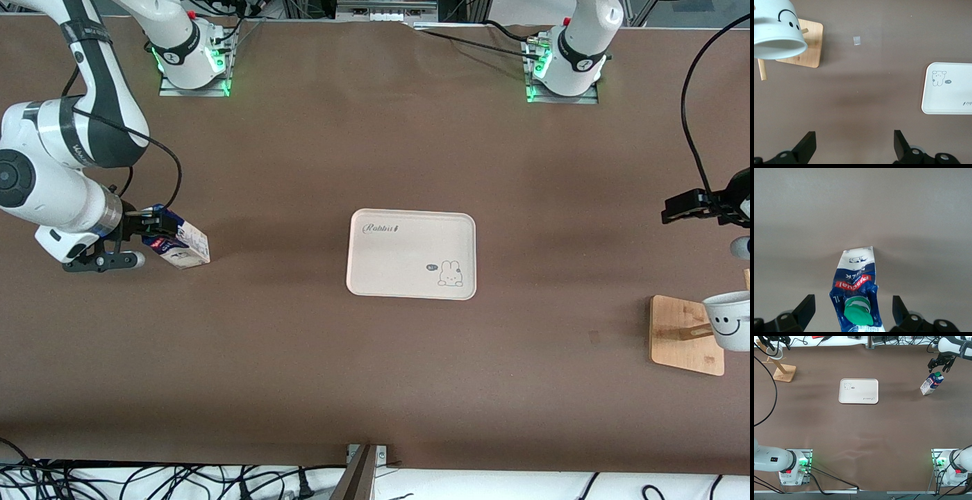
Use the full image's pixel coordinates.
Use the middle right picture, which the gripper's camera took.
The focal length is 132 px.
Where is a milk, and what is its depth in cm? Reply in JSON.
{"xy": [856, 274], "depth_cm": 20.9}
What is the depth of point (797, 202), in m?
0.306
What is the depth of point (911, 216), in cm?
31.1
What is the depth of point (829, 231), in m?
0.323
